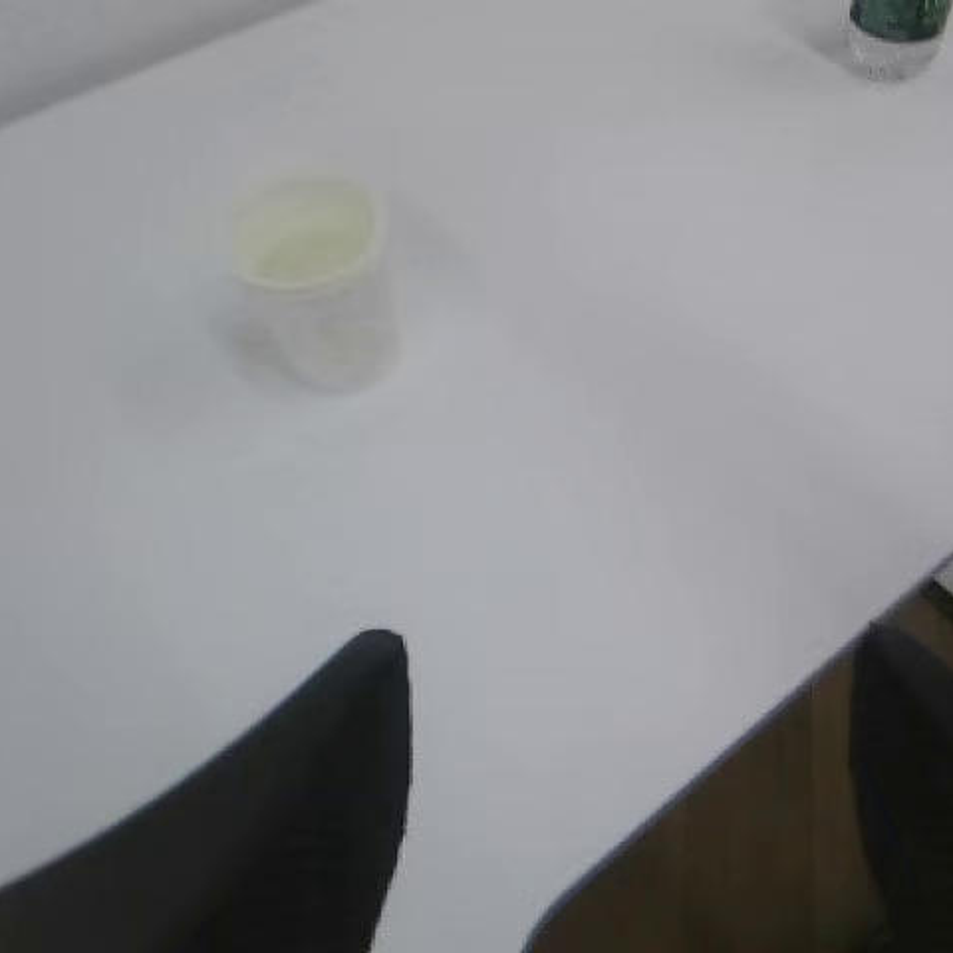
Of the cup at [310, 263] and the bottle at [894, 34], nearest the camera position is the cup.
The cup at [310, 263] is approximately 5.9 centimeters in width.
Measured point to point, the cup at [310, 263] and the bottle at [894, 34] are 36.9 centimeters apart.
